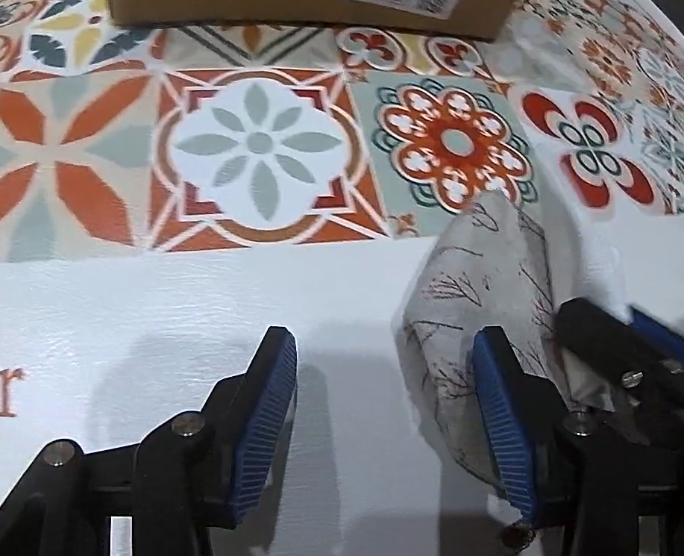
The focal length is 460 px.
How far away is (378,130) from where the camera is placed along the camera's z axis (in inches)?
7.60

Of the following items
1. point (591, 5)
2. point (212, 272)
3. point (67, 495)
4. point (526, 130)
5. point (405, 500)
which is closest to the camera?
point (67, 495)

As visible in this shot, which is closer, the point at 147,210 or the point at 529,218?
the point at 147,210

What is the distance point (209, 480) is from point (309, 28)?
0.732 ft

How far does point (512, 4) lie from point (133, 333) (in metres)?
0.257

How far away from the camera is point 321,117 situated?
0.191m

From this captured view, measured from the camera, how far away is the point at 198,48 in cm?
19.7

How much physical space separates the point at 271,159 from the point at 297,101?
3.7 cm

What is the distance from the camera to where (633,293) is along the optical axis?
18.2 centimetres

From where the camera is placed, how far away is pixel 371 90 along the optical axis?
0.671 feet

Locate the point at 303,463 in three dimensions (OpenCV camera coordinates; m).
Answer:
(-0.012, 0.055, 0.128)

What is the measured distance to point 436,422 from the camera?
0.139 metres

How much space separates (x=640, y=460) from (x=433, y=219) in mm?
128

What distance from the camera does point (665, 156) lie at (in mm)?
243

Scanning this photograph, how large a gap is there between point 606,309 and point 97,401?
0.545ft

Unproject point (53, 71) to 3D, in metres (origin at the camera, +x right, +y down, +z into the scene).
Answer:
(-0.143, -0.093, 0.173)

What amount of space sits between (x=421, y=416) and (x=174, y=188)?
0.386ft

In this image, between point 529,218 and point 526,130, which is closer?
point 529,218

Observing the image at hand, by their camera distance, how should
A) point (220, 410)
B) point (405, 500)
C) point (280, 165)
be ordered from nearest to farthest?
point (220, 410)
point (405, 500)
point (280, 165)

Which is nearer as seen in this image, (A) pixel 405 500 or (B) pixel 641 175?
(A) pixel 405 500

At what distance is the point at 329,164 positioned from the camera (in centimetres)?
18.0

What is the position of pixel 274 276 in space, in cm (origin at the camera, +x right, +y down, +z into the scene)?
(-2.3, 0.0, 15.3)

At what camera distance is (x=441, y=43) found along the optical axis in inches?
9.38
